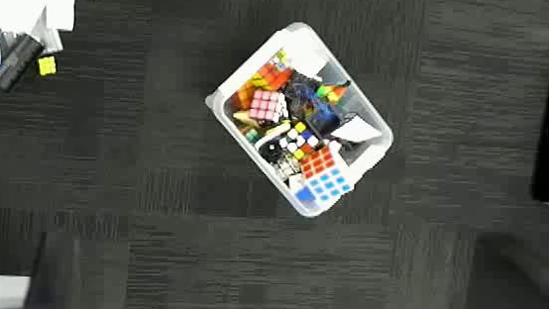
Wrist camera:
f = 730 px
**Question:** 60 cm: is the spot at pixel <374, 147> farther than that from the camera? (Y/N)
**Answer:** Y

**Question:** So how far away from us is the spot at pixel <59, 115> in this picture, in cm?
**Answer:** The range from the camera to the spot at pixel <59, 115> is 144.3 cm.

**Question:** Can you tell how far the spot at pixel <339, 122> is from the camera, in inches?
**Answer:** The camera sees the spot at pixel <339, 122> at a depth of 60.9 in.

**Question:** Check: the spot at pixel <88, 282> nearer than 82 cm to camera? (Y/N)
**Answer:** N

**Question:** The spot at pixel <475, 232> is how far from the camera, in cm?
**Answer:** The spot at pixel <475, 232> appears at a camera distance of 186.8 cm.

